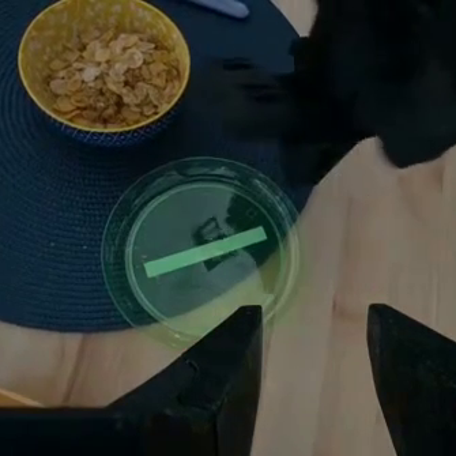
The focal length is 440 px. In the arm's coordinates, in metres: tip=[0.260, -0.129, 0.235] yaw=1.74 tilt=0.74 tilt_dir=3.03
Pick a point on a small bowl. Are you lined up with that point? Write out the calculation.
Small bowl: at (49, 22)
Going straight down, the gripper lands at: (216, 383)
Error right in the picture ≈ -0.143 m
Error up in the picture ≈ 0.254 m
Picture right, in the arm's axes = (cos(yaw), sin(yaw)) = (cos(1.74), sin(1.74)) = (-0.168, 0.986)
Picture up, in the arm's axes = (-sin(yaw), cos(yaw)) = (-0.986, -0.168)
Move = error right * picture right + error up * picture up = -0.143 * (-0.168, 0.986) + 0.254 * (-0.986, -0.168) = (-0.226, -0.184) m
Goal = tip + move = (0.260, -0.129) + (-0.226, -0.184) = (0.034, -0.313) m
Distance to move = sqrt((-0.226)^2 + (-0.184)^2) = 0.291 m
Lined up (within 0.02 m)? 0.291 >= 0.02, so no
